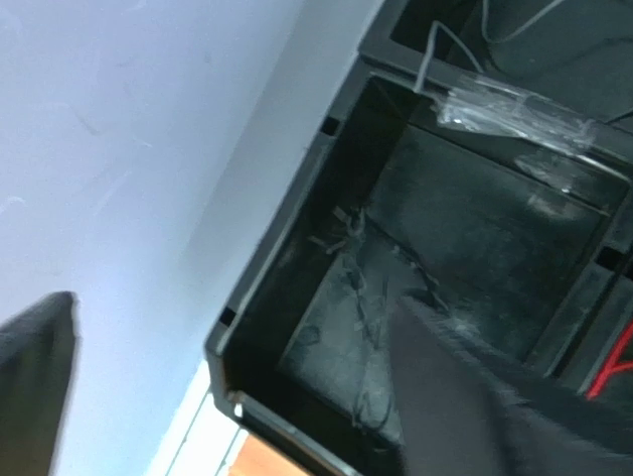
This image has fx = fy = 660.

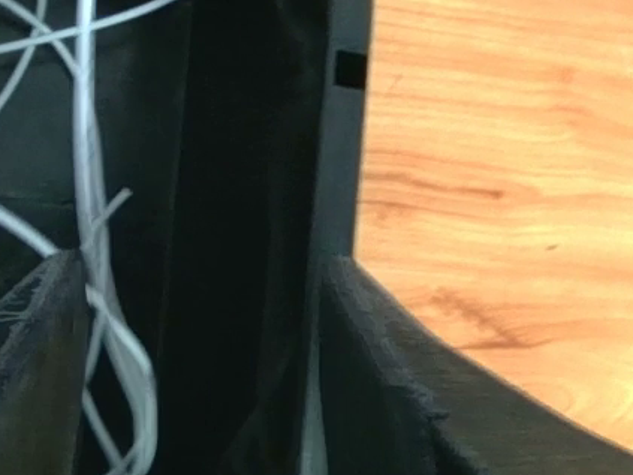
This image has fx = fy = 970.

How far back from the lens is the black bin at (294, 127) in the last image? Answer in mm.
189
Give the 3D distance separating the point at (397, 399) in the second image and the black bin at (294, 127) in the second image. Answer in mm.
104
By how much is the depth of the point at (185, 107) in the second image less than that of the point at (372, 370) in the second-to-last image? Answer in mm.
91
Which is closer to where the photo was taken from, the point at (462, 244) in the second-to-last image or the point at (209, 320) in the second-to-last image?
point at (462, 244) in the second-to-last image
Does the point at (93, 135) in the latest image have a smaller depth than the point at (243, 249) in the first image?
yes
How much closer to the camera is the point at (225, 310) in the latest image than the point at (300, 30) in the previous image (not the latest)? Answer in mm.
125
